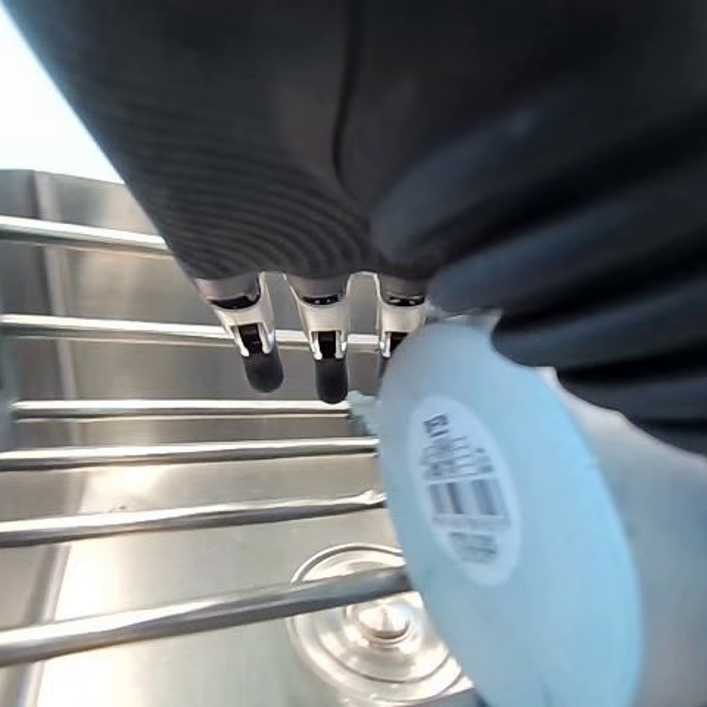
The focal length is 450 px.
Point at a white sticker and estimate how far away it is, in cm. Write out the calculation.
Pixel: (482, 504)
Edges: (434, 397), (496, 583)
Span in pixels = √((496 - 434)² + (583 - 397)²) = 196 px
Actual span ≈ 3.9 cm
Distance = focal length × actual span / span in pixels = 450 × 3.9 / 196 = 9.0 cm
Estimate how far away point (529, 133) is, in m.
0.054
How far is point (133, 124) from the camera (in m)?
0.064
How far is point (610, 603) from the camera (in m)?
0.064
